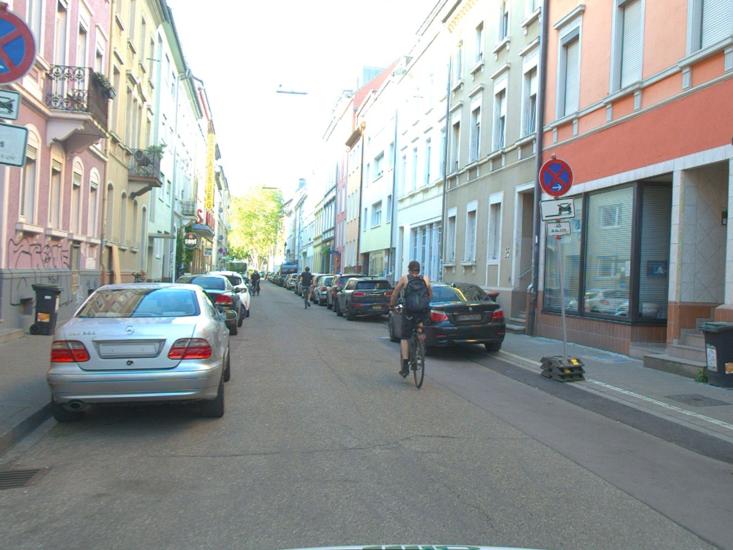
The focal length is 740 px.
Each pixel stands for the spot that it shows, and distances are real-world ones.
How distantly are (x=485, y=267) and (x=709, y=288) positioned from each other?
11075mm

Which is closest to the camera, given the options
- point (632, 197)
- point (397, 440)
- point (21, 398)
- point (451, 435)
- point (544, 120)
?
point (397, 440)

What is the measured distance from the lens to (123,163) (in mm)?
25262

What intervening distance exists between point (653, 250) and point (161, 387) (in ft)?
36.3

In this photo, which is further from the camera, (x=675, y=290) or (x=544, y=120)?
(x=544, y=120)

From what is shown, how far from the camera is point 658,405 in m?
9.61

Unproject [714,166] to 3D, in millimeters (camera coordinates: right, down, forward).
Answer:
(6261, -1856, 13145)

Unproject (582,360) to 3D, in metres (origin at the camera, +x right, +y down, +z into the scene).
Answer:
(4.17, 1.56, 14.17)

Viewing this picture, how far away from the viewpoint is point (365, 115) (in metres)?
47.9

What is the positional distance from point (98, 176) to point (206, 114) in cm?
4327

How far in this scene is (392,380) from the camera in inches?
452

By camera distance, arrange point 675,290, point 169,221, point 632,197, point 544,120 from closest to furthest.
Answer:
point 675,290 < point 632,197 < point 544,120 < point 169,221

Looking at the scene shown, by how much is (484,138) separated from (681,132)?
11.7m

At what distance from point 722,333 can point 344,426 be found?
21.0 feet

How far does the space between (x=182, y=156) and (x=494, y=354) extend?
35.6 m

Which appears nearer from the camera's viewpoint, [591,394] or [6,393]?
[6,393]

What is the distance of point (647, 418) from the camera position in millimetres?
8910

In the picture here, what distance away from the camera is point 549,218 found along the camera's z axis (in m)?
11.8

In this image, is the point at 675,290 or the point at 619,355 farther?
the point at 619,355

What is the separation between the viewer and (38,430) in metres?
7.41

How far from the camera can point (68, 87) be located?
17.6 meters

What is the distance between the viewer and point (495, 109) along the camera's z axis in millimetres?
23547

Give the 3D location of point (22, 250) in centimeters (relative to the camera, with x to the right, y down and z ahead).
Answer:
(-671, -44, 1457)
